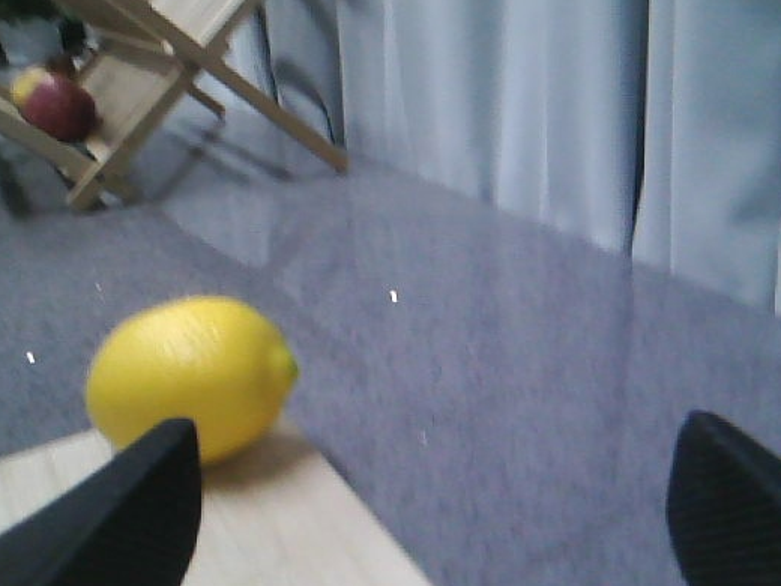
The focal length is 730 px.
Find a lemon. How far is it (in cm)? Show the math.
Position in the image: (209, 361)
Opposite edges: (94, 358), (288, 392)
Apparent size = √((288 - 94)² + (392 - 358)²) = 197 px
Physical size ≈ 7.9 cm
Depth = focal length · physical size / apparent size = 730 · 7.9 / 197 = 29.3 cm
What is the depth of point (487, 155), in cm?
74.6
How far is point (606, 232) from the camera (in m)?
0.614
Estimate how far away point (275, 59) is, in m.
1.036
